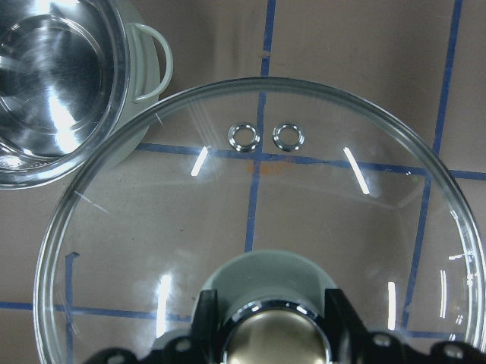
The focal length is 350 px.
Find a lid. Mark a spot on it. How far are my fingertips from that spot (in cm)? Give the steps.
Where the fingertips would meet: pixel (271, 311), depth ~ 16.0 cm
Lid: pixel (247, 164), depth ~ 46.0 cm
Forward = object depth - fingertip depth = 46.0 - 16.0 = 30.0 cm
Right of the fingertips ~ -1.1 cm
Down from the fingertips ~ -7.9 cm
Straight-line distance = sqrt(forward**2 + right**2 + down**2) = sqrt(30.0**2 + (-1.1)**2 + (-7.9)**2) = 31.0 cm
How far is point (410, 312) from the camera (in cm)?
46.7
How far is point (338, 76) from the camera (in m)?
0.45
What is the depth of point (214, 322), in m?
0.14
